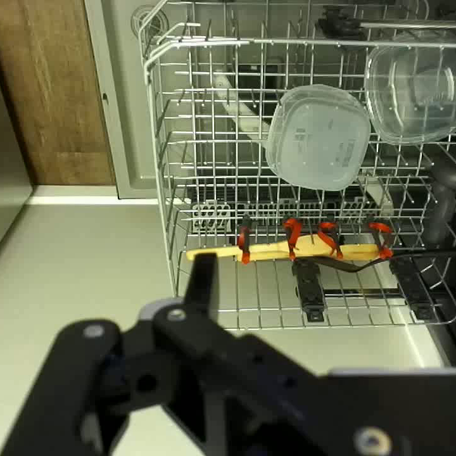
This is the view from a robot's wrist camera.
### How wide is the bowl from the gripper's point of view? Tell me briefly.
About 15.7 cm.

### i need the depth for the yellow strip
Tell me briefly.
92.2 cm or so.

